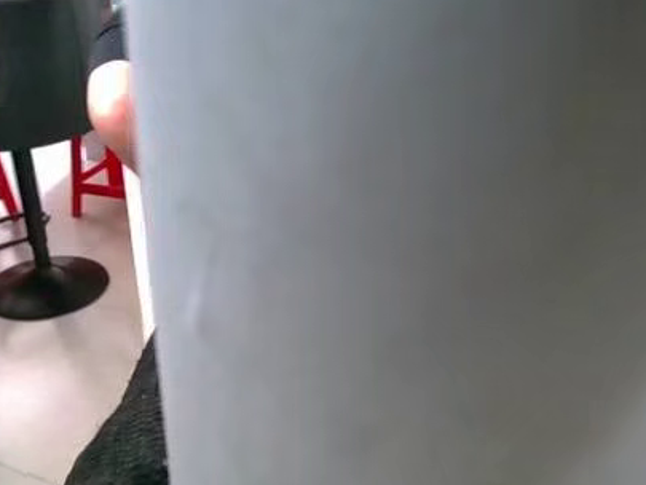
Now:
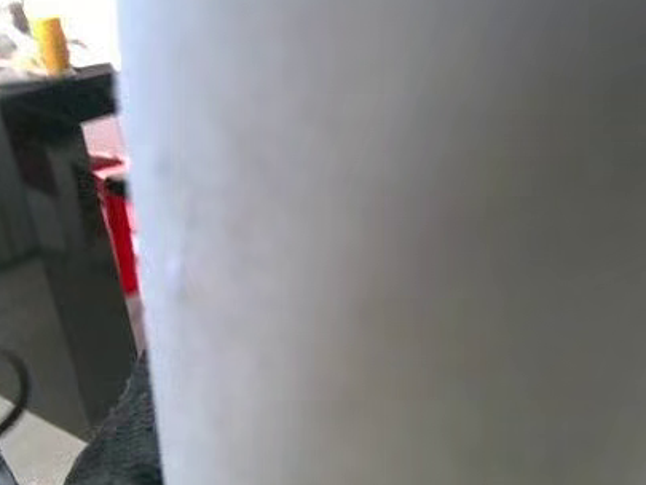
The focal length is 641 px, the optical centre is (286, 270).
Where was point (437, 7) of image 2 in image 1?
out of view
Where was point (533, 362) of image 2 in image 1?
out of view
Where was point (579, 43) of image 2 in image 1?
out of view
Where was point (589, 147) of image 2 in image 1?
out of view
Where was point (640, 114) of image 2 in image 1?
out of view
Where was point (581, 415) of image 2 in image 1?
out of view
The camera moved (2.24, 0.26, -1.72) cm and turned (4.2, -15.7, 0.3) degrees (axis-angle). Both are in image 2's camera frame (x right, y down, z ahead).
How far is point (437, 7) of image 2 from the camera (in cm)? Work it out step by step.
Same point in image 1: out of view, so can't triangulate
Estimated depth ≈ 3.7 cm
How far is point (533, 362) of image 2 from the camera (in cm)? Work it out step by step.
Same point in image 1: out of view, so can't triangulate
Estimated depth ≈ 4.5 cm
